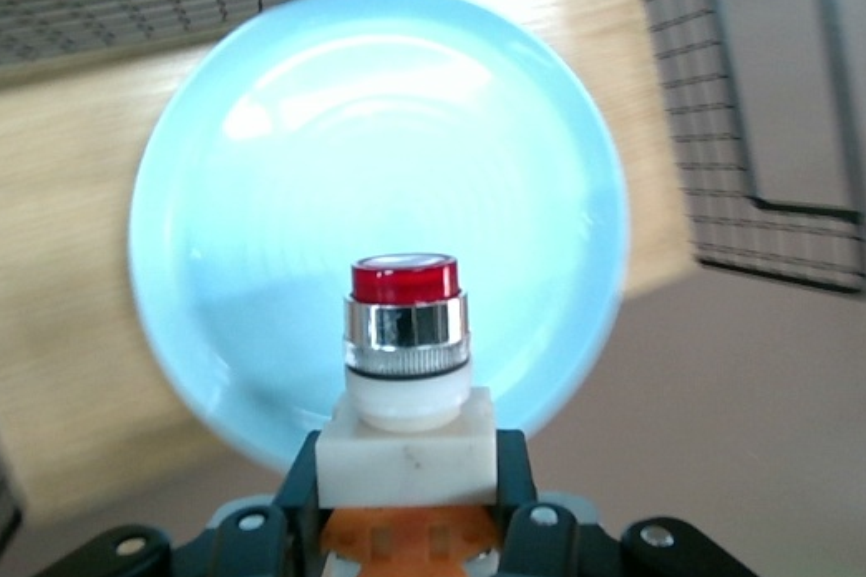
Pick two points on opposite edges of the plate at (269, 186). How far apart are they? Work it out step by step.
Real span ≈ 18.6 cm
Edges: (129, 254), (625, 183)
Apparent span = √((625 − 129)² + (254 − 183)²) = 501 px
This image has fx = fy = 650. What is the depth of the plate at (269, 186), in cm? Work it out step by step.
Distance = focal length × real span / apparent span = 650 × 18.6 / 501 = 24.1 cm
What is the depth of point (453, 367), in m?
0.142
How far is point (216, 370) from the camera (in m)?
0.227
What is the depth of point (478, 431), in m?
0.139
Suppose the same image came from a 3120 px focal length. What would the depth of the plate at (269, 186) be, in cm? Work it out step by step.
Distance = focal length × real span / apparent span = 3120 × 18.6 / 501 = 115.8 cm
